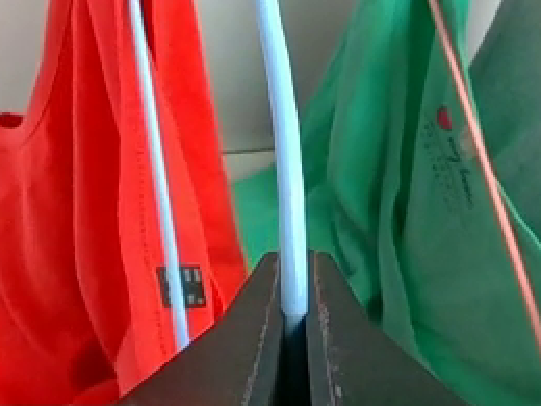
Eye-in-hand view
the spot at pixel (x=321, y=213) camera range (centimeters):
56.3
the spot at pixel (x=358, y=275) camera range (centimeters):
50.6
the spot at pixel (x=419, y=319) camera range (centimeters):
46.0
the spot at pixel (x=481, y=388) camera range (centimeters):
39.9
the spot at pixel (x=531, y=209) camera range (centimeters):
42.7
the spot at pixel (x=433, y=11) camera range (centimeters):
40.6
